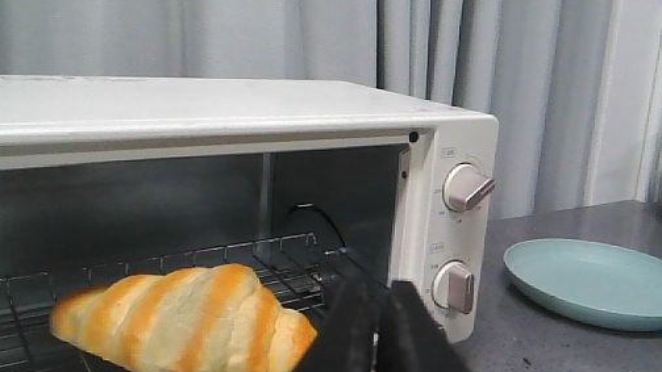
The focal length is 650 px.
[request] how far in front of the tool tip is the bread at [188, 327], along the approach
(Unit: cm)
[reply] approximately 18.9 cm
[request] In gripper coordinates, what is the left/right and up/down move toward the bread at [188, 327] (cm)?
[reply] left by 9.6 cm, then down by 13.7 cm
